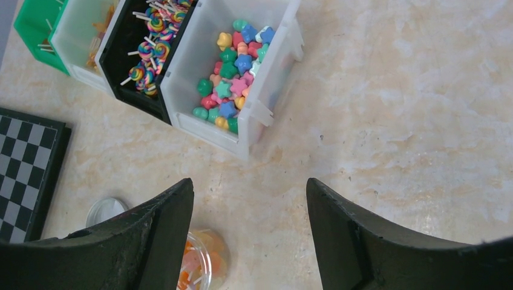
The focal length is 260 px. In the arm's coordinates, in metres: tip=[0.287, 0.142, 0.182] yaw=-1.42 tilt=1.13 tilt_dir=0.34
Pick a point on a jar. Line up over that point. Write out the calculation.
Jar: at (204, 269)
Going straight down, the gripper lands at: (306, 195)
Offset right in the image ≈ -0.107 m
Offset up in the image ≈ -0.081 m
Image right, in the arm's axes = (cos(yaw), sin(yaw)) = (cos(-1.42), sin(-1.42)) = (0.150, -0.989)
Image up, in the arm's axes = (-sin(yaw), cos(yaw)) = (0.989, 0.150)
Move = offset right × image right + offset up × image up = -0.107 × (0.150, -0.989) + (-0.081) × (0.989, 0.150) = (-0.096, 0.094) m
Goal = tip + move = (0.287, 0.142) + (-0.096, 0.094) = (0.191, 0.236) m
Distance to move = √((-0.096)² + 0.094²) = 0.134 m
Lined up already (within 0.02 m)? 0.134 ≥ 0.02, so no
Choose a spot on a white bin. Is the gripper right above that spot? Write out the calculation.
White bin: at (216, 13)
Going straight down, the gripper lands at: (306, 195)
Offset right in the image ≈ -0.091 m
Offset up in the image ≈ 0.220 m
Image right, in the arm's axes = (cos(yaw), sin(yaw)) = (cos(-1.42), sin(-1.42)) = (0.150, -0.989)
Image up, in the arm's axes = (-sin(yaw), cos(yaw)) = (0.989, 0.150)
Move = offset right × image right + offset up × image up = -0.091 × (0.150, -0.989) + 0.220 × (0.989, 0.150) = (0.204, 0.123) m
Goal = tip + move = (0.287, 0.142) + (0.204, 0.123) = (0.491, 0.265) m
Distance to move = √(0.204² + 0.123²) = 0.238 m
Lined up (within 0.02 m)? 0.238 ≥ 0.02, so no
